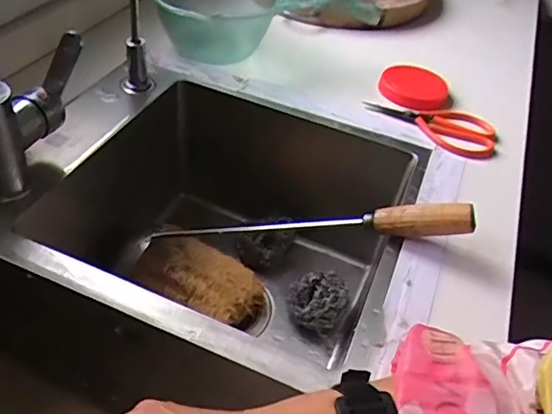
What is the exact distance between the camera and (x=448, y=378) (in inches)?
13.08

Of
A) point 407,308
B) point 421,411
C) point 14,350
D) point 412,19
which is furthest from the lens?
point 412,19

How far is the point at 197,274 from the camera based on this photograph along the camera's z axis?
0.642m

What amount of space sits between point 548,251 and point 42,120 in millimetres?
1409

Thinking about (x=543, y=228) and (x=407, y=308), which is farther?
(x=543, y=228)

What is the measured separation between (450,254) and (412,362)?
0.195m

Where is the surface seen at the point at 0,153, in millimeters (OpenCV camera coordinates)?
(-240, -46, 465)

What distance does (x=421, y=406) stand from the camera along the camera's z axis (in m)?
0.325

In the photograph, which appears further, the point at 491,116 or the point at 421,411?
the point at 491,116

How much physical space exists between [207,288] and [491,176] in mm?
361

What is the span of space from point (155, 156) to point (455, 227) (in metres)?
0.431

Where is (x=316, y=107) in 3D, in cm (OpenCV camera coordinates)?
(4.9, -12.1, 66.1)

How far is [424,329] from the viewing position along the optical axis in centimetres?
35.8

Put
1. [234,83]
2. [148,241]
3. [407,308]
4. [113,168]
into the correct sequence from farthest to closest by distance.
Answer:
[113,168] → [234,83] → [148,241] → [407,308]

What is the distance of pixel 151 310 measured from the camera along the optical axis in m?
0.431

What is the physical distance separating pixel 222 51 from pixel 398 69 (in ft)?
0.782

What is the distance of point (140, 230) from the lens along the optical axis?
0.801 metres

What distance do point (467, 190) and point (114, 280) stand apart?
44.4 centimetres

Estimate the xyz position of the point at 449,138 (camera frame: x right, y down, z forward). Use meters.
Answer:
(0.205, -0.081, 0.647)

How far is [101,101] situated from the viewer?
0.627m

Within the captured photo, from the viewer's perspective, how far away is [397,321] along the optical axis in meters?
0.447

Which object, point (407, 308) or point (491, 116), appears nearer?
point (407, 308)

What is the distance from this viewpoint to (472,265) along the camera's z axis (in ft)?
1.646
